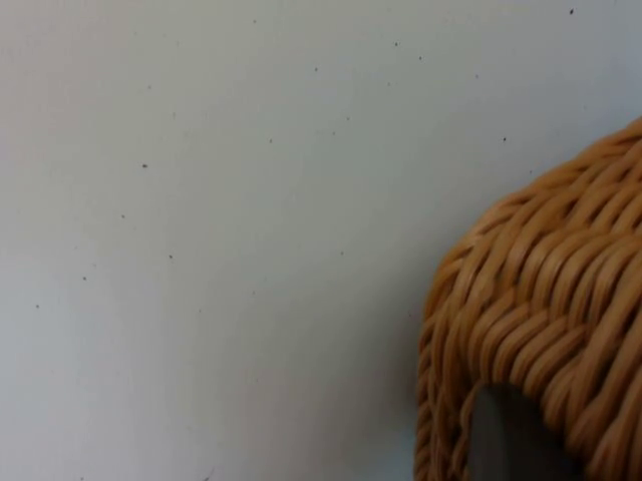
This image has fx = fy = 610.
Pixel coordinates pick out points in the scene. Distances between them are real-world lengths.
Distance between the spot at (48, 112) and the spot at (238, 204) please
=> Roughly 5.8 centimeters.
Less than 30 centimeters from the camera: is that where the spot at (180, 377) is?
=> Yes.
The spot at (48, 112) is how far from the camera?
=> Roughly 14.6 centimeters.
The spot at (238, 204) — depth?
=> Roughly 18.4 centimeters.
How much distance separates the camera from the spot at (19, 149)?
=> Roughly 14.4 centimeters.
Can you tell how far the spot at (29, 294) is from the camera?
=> Roughly 15.1 centimeters.
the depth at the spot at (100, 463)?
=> Roughly 17.2 centimeters.
